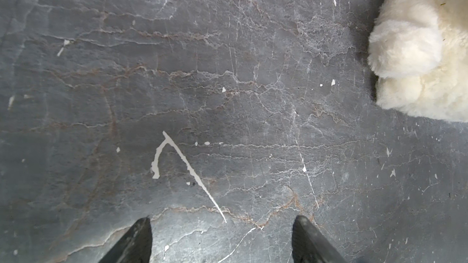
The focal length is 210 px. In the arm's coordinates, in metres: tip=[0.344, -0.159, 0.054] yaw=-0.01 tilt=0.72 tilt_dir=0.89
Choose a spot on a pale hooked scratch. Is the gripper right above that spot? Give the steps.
Pale hooked scratch: at (168, 140)
Where the gripper would land: (190, 203)
Offset right in the picture ≈ -0.014 m
Offset up in the picture ≈ 0.037 m
Picture right, in the arm's axes = (cos(yaw), sin(yaw)) = (cos(-0.01), sin(-0.01)) = (1.000, -0.010)
Picture up, in the arm's axes = (-sin(yaw), cos(yaw)) = (0.010, 1.000)
Move = offset right · picture right + offset up · picture up = -0.014 · (1.000, -0.010) + 0.037 · (0.010, 1.000) = (-0.014, 0.037) m
New position = tip + move = (0.344, -0.159) + (-0.014, 0.037) = (0.330, -0.122) m
Length of the move = √((-0.014)² + 0.037²) = 0.040 m
Lined up (within 0.02 m)? 0.040 ≥ 0.02, so no
